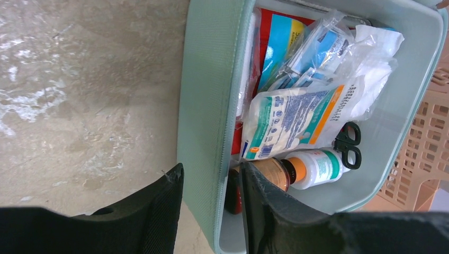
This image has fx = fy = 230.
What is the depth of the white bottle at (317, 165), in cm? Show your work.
Actual size ≈ 4.1 cm
Endpoints: (314, 149), (321, 184)
Apparent size = sqrt((321 - 314)^2 + (184 - 149)^2) = 36 px
Depth = focal length * actual size / apparent size = 230 * 4.1 / 36 = 26.2 cm
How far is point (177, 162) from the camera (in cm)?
21.5
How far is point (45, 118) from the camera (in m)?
0.156
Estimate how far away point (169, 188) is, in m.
0.101
